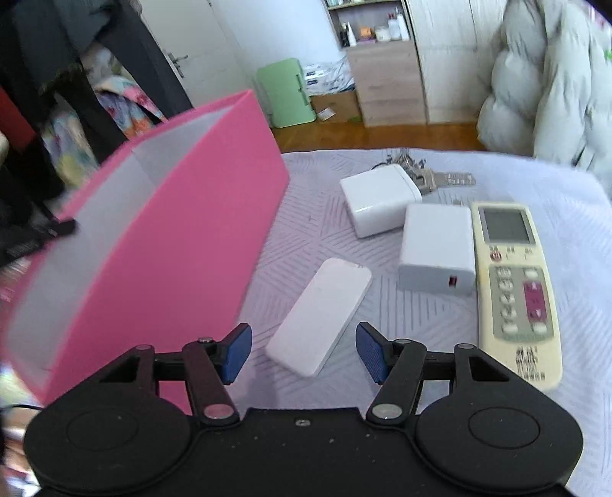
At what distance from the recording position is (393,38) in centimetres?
129.0

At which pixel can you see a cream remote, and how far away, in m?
(516, 291), 0.134 m

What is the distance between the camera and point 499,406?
1.95 inches

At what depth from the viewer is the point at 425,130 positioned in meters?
1.591

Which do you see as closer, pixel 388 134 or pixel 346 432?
pixel 346 432

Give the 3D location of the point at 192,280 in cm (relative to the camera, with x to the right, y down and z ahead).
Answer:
(-6.6, 1.0, 15.9)

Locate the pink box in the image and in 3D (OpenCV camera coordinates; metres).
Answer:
(171, 245), at (-0.072, -0.010, 0.143)

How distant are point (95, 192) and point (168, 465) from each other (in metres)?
0.338

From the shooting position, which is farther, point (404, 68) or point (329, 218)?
point (404, 68)

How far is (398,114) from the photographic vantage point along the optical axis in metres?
1.668

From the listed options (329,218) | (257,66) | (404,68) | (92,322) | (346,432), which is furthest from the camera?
(257,66)

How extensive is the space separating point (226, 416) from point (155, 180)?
371 millimetres

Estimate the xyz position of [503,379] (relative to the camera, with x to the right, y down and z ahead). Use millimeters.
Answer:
(58, 33, 63)

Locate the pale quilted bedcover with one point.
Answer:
[554,191]

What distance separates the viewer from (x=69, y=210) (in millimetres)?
229

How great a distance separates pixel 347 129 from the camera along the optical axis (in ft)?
6.175

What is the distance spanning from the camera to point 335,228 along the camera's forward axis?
0.231 metres

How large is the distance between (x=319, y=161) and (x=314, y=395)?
24.1cm

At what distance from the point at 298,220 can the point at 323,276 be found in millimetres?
73

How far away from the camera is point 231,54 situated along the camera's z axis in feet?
5.600
